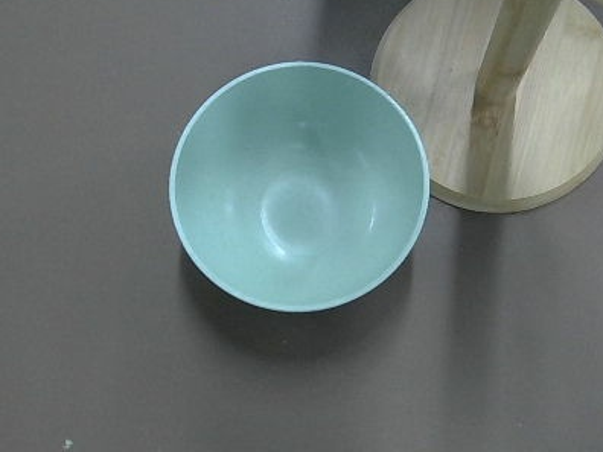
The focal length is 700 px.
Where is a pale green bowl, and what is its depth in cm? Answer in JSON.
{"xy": [299, 181], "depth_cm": 41.4}
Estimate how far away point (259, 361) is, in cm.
40.5
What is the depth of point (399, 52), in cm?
42.6
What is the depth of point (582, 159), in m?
0.41
